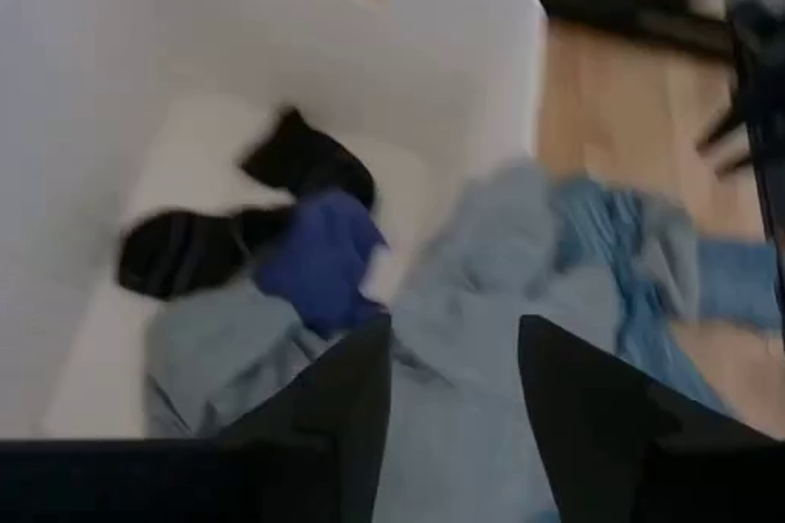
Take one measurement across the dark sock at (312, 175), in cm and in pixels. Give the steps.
Actual size: about 7.0 cm
Opposite edges: (296, 197), (339, 142)
Size in the image = sqrt((339 - 296)^2 + (197 - 142)^2) = 70 px
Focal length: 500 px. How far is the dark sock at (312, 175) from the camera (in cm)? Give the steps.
Depth = focal length * actual size / size in the image = 500 * 7.0 / 70 = 50.0 cm
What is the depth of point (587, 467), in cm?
7.6
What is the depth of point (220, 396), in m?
0.36
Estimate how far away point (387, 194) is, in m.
0.49
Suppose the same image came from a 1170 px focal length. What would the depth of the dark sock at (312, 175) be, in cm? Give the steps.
Depth = focal length * actual size / size in the image = 1170 * 7.0 / 70 = 117.0 cm
